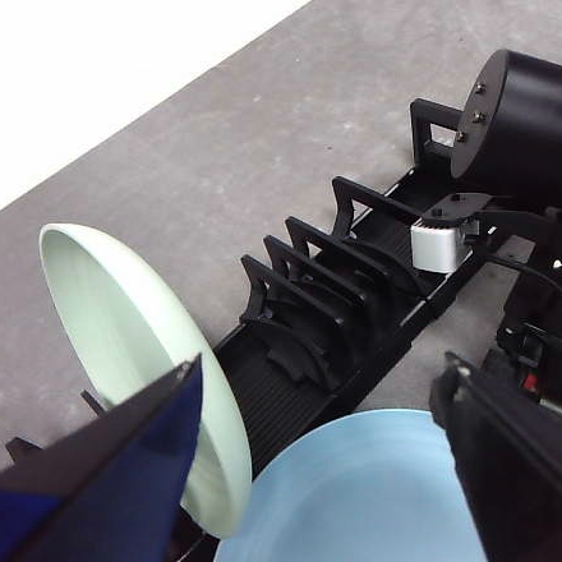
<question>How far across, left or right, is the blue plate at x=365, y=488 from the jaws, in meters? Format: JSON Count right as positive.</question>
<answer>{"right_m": 0.028}</answer>
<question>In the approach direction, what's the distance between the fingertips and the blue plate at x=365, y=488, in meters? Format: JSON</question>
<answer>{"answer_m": 0.182}</answer>
